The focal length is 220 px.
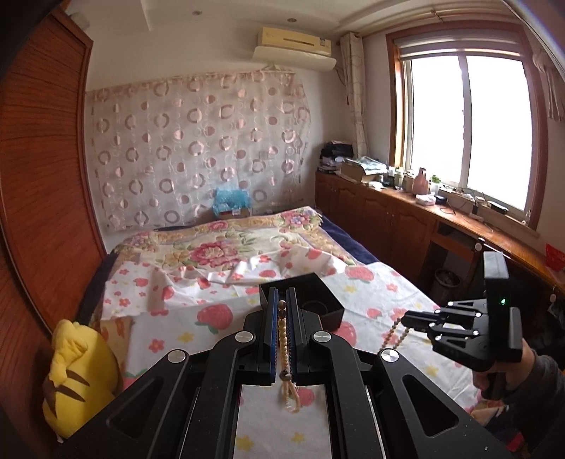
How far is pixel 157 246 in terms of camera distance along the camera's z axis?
1.200 meters

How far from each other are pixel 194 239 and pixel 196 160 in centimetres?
97.2

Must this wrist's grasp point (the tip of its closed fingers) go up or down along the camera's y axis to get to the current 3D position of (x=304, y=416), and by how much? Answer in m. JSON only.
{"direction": "down", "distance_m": 0.222}

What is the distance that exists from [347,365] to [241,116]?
7.288 feet

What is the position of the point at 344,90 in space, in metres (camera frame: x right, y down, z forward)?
(0.747, -1.783, 2.077)

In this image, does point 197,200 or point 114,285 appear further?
point 197,200

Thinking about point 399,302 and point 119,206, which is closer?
point 399,302

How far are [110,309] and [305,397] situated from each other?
76.6cm

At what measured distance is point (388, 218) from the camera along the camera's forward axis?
1556 millimetres

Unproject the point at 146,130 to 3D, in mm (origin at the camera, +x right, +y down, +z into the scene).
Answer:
(-1264, -1021, 1539)

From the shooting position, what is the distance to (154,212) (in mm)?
1889

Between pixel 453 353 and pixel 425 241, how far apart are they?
1375 millimetres

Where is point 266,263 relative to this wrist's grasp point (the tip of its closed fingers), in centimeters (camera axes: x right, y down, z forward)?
(-8.0, 8.5, 97.1)

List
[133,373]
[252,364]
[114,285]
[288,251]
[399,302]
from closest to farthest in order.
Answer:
[252,364] < [133,373] < [399,302] < [114,285] < [288,251]

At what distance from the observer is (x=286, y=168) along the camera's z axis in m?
2.223

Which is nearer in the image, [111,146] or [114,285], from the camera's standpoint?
[114,285]

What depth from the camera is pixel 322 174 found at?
2296mm

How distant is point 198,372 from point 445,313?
0.297m

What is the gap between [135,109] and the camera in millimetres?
1396

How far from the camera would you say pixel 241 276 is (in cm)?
97.8

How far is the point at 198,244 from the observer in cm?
128.2

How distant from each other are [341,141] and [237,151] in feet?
3.770

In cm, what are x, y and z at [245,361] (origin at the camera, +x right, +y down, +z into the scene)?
(-1.3, 4.3, 6.7)

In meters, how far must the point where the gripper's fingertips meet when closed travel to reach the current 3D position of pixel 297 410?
0.248

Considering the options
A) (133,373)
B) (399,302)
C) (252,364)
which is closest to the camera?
(252,364)

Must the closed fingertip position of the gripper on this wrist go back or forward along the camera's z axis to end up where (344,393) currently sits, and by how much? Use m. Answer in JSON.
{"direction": "back", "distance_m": 0.082}

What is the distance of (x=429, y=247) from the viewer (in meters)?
1.241
